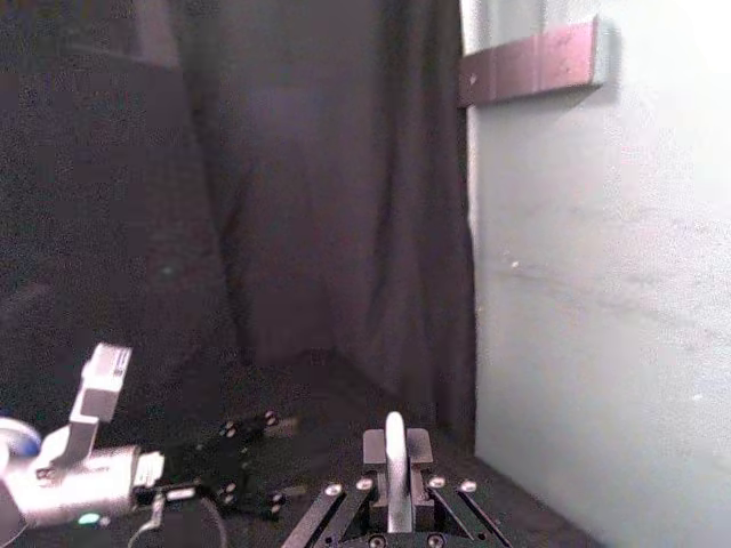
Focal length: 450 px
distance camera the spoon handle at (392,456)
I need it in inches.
Approx. 5.5 inches.
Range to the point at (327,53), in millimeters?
Approx. 751 millimeters.
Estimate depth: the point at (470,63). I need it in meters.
Approx. 0.782 meters.
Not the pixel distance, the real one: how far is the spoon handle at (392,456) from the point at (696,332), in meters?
Approx. 0.639 meters.
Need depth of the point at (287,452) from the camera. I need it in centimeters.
Approx. 64.5 centimeters.
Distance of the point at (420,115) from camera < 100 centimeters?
Yes.
